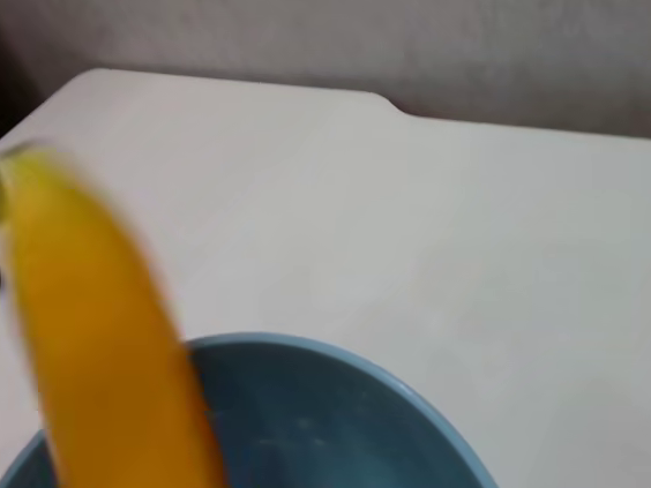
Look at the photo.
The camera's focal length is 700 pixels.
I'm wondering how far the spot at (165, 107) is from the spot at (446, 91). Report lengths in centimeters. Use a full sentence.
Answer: A string stretched from the spot at (446, 91) to the spot at (165, 107) would measure 25.1 centimetres.
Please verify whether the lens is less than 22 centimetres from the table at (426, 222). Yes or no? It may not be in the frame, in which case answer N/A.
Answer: no
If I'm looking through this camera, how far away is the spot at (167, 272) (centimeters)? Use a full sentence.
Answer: Seen from the camera, the spot at (167, 272) lies at a depth of 45.4 centimetres.
